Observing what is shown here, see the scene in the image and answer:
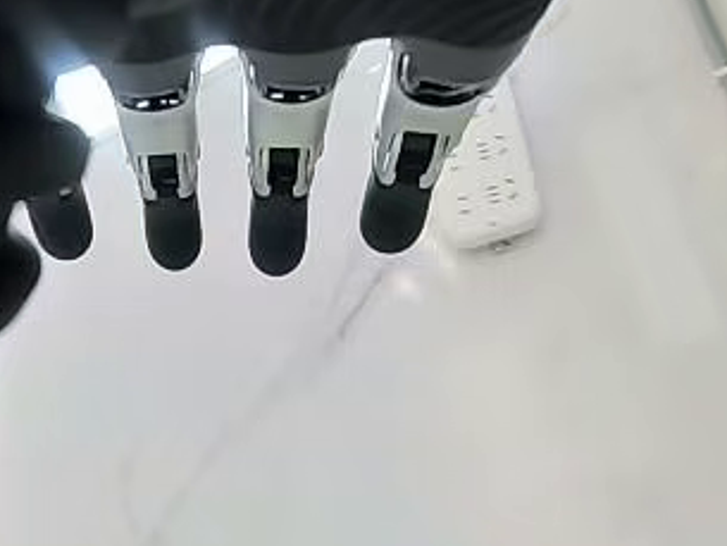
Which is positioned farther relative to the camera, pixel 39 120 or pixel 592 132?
pixel 592 132

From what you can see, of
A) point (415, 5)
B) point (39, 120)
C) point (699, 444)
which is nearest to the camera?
point (39, 120)

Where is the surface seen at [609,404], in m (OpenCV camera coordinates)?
(0.179, 0.101, 0.615)

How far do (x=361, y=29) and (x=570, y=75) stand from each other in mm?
614

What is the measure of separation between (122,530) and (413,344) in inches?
13.58

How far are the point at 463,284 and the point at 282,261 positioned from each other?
482 mm

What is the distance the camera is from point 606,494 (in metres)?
0.601

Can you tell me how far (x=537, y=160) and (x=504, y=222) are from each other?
55mm

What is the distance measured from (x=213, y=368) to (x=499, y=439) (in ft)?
0.880

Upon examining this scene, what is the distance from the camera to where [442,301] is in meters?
0.670

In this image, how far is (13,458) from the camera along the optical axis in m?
0.772

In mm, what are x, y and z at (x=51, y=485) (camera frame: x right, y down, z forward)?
(-332, 229, 750)

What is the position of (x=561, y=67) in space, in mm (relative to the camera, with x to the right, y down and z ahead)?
(153, -163, 682)

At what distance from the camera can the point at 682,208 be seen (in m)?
0.630

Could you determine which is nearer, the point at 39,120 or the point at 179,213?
the point at 39,120

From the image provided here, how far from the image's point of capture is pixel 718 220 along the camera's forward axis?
2.038 ft

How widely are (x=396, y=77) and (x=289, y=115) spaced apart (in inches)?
1.01

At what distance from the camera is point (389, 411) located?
2.171ft

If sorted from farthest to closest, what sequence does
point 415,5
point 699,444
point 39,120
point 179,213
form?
point 699,444
point 179,213
point 415,5
point 39,120

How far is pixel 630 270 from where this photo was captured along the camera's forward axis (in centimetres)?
63.1

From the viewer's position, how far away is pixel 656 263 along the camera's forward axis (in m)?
0.627

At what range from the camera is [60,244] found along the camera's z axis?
170mm

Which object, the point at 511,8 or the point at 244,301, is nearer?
the point at 511,8
